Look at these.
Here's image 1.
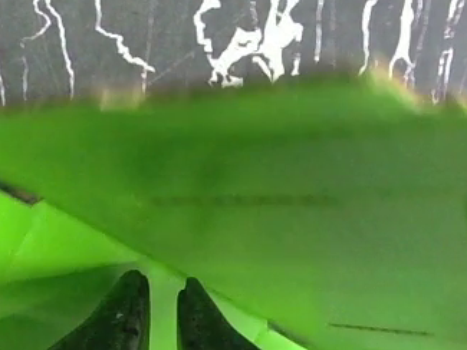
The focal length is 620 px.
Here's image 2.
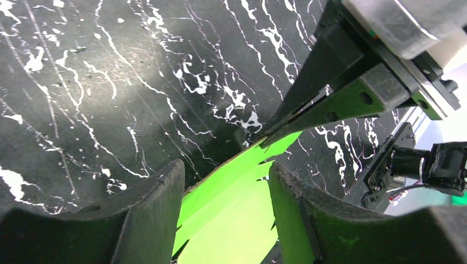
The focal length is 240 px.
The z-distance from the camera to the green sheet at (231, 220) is 11.5 inches.
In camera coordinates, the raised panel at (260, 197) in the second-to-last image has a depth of 3.7 inches.
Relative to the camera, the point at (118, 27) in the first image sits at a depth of 5.2 inches.
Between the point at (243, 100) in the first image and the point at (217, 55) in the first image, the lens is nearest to the point at (243, 100) in the first image.
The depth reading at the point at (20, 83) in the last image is 7.5 inches.
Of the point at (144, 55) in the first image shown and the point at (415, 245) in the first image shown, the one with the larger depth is the point at (144, 55) in the first image shown.
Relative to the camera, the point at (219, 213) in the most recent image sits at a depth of 11.0 inches.
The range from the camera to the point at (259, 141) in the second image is 8.0 inches.
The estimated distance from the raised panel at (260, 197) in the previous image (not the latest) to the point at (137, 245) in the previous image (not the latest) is 2.0 inches.
